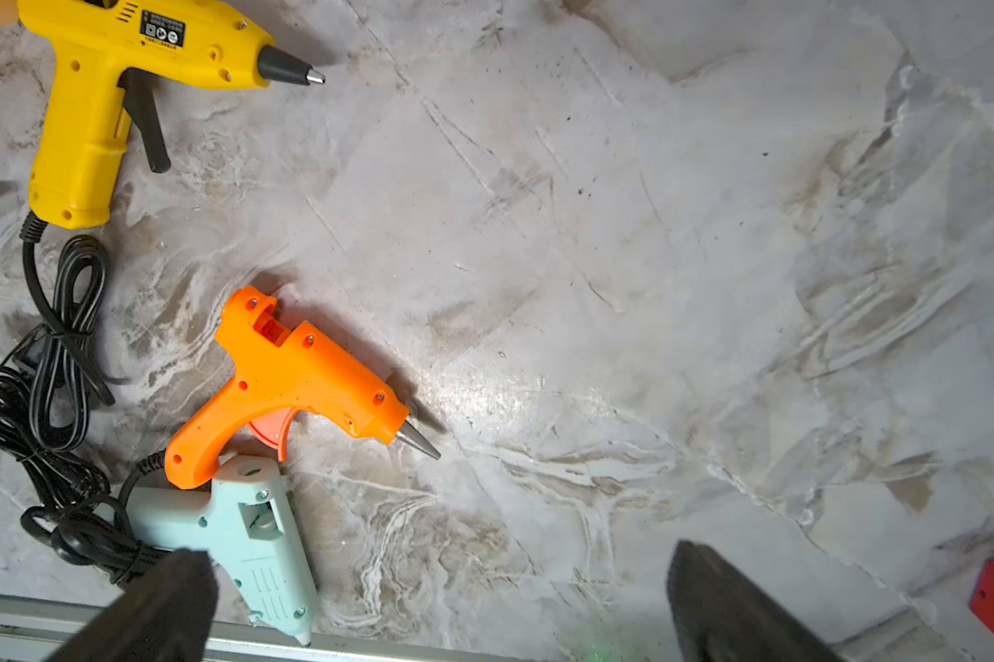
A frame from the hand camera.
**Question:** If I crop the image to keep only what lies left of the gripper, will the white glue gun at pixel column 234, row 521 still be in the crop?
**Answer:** Yes

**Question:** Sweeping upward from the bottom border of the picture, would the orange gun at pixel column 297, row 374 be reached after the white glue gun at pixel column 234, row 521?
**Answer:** Yes

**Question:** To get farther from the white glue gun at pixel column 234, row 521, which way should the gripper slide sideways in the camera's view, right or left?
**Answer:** Right

